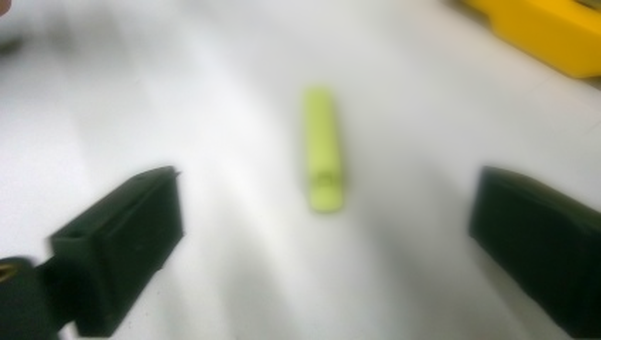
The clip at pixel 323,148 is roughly 0.5 inches across.
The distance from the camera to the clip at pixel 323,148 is 5.2 inches.
